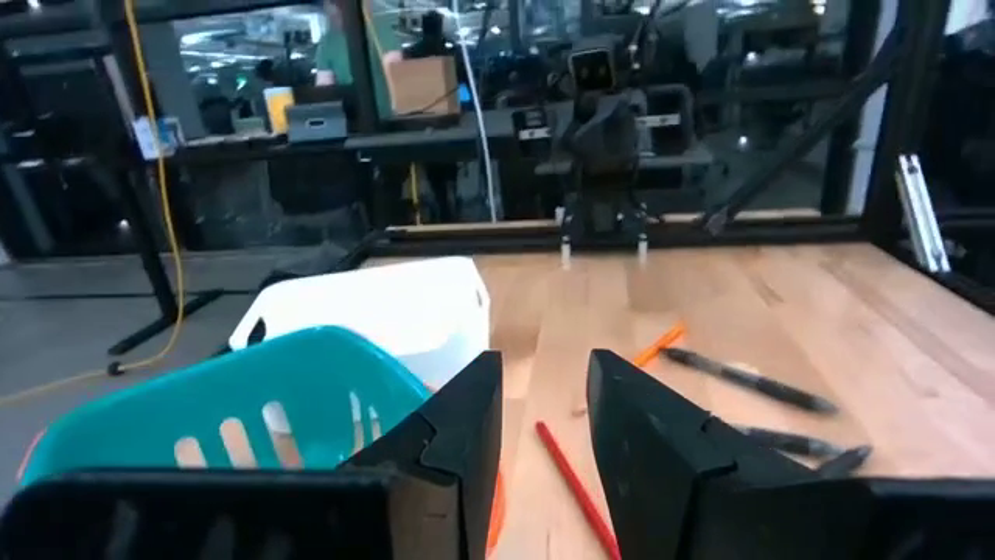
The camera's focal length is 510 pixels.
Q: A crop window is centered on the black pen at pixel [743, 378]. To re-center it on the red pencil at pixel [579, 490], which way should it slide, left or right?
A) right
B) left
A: B
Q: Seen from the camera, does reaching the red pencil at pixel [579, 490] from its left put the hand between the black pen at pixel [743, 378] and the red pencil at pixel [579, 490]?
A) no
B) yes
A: A
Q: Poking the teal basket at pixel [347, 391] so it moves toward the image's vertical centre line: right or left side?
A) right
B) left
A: B
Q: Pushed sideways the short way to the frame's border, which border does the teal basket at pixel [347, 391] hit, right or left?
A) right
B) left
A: B
